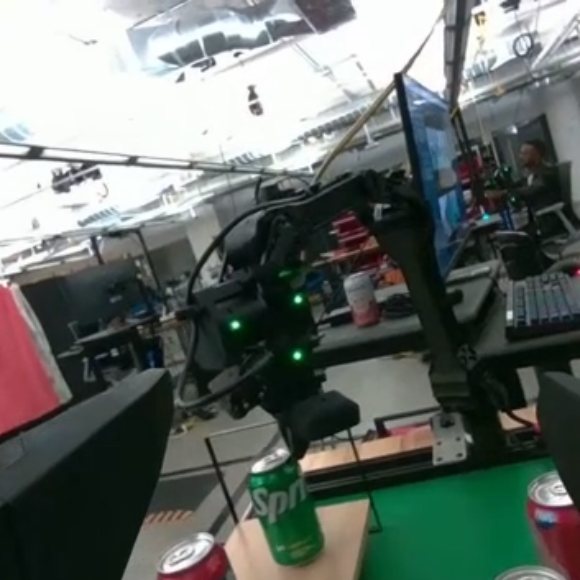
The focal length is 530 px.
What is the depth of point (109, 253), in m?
5.055
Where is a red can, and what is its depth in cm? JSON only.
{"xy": [564, 541], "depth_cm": 44.0}
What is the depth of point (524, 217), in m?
4.577
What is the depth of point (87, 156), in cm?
452.4
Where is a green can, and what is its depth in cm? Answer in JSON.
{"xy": [283, 503], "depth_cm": 59.6}
